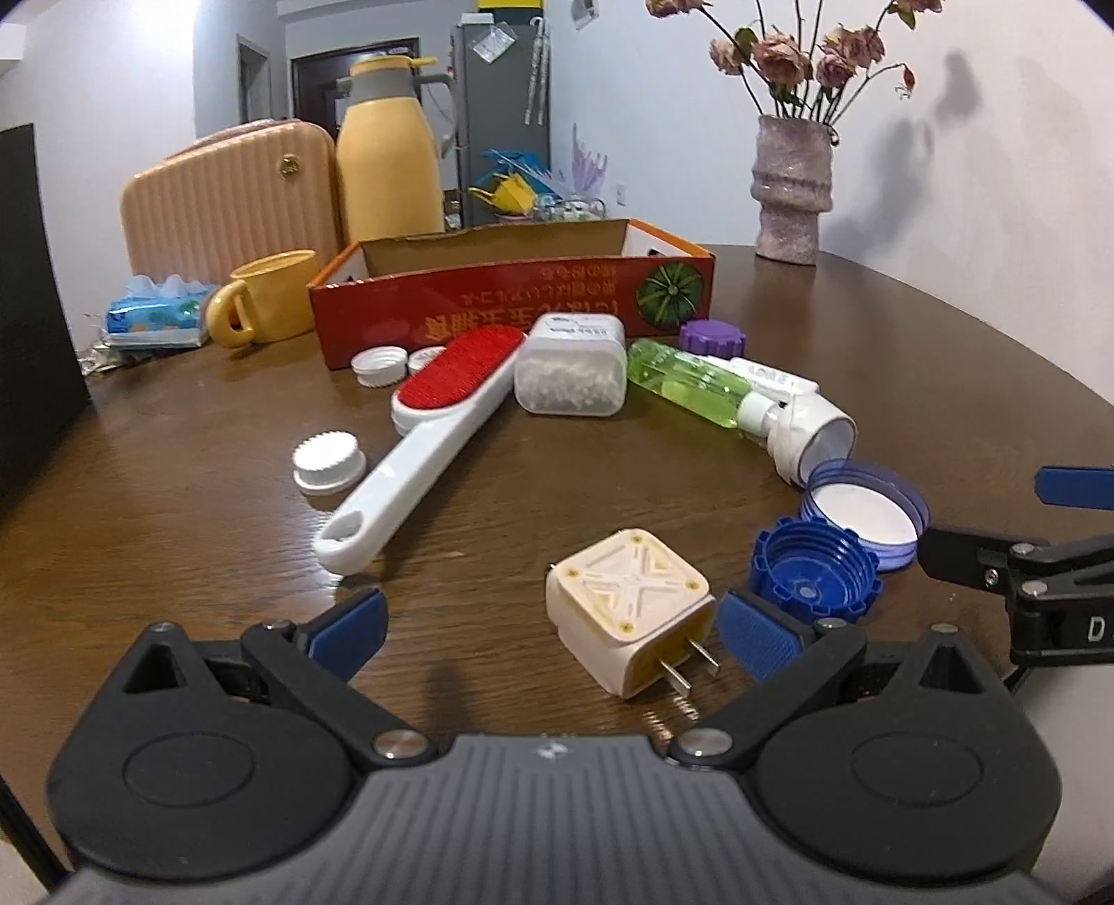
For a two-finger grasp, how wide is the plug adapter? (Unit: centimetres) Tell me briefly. About 4.9 cm across.
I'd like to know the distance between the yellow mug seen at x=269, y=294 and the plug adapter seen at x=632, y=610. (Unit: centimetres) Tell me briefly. Approximately 46.7 cm.
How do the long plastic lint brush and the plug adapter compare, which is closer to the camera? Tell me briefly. The plug adapter is the nearer one.
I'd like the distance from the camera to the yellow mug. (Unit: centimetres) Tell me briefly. The yellow mug sits about 43.6 cm away.
